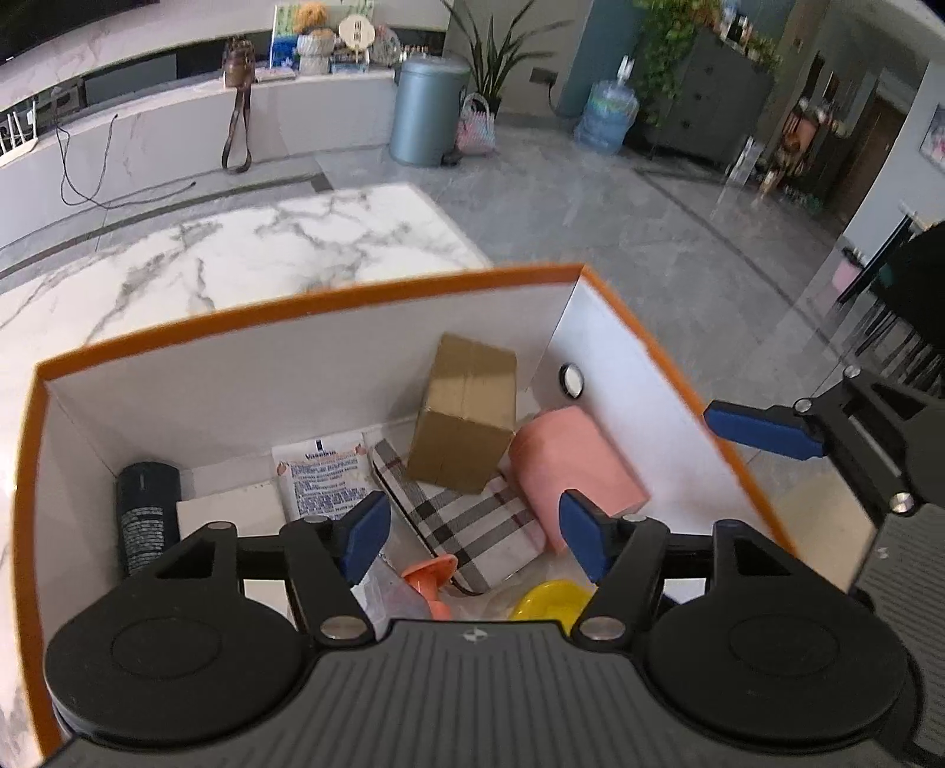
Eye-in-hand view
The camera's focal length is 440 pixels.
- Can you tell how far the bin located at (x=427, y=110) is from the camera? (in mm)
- approximately 1316 millimetres
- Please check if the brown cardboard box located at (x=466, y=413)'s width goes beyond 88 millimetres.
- no
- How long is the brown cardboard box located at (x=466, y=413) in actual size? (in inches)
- approximately 3.2 inches
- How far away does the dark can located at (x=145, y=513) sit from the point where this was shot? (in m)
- approximately 0.178 metres
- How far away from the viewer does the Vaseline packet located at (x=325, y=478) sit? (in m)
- approximately 0.237 metres
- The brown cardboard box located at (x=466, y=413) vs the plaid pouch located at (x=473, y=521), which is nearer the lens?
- the brown cardboard box
